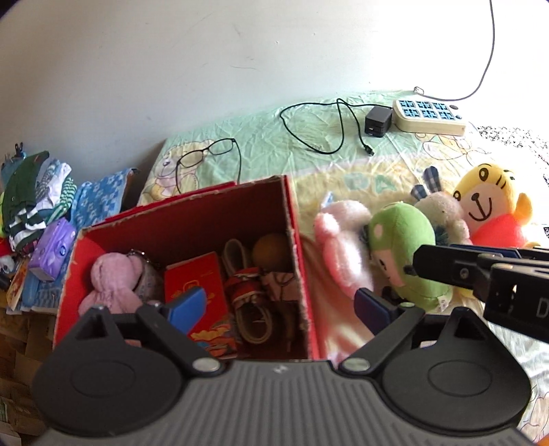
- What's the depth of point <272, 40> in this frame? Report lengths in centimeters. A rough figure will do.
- The depth is 46 centimeters.
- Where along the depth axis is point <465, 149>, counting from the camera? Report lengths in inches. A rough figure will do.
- It's about 16 inches away.
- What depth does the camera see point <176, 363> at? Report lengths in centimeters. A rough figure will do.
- 6 centimeters from the camera.
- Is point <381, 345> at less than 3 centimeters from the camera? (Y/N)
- N
